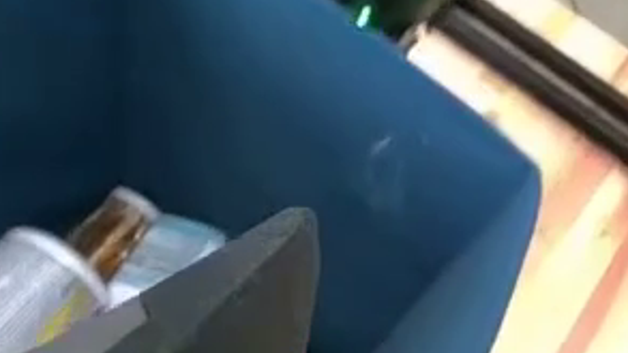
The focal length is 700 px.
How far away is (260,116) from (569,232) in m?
0.328

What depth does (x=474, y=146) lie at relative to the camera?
302mm

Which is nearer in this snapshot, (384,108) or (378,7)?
(384,108)

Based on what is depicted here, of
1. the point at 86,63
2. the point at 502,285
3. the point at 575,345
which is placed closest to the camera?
the point at 502,285

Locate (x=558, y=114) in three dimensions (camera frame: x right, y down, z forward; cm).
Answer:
(25.0, -6.3, 67.9)

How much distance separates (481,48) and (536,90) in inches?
2.94

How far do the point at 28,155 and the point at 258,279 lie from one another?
379 millimetres

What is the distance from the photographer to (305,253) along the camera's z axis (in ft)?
0.335

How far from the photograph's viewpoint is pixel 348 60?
13.02 inches

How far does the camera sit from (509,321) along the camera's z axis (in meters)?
0.525

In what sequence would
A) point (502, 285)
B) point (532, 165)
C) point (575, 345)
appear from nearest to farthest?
1. point (502, 285)
2. point (532, 165)
3. point (575, 345)

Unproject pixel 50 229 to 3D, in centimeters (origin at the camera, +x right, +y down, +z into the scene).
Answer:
(-16.2, 3.2, 48.2)

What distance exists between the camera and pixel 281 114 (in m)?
0.384

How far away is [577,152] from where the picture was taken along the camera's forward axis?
2.135 feet

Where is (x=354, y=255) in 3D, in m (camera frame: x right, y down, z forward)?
(0.024, 0.044, 0.399)

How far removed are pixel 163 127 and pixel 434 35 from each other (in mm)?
354

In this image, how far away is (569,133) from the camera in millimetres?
665

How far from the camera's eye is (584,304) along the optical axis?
0.546m

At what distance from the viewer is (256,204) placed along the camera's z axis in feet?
1.436

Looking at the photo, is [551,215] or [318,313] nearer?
[318,313]

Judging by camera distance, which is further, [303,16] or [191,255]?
[191,255]

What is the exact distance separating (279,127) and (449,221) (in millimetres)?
112

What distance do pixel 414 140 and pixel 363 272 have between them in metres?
0.104
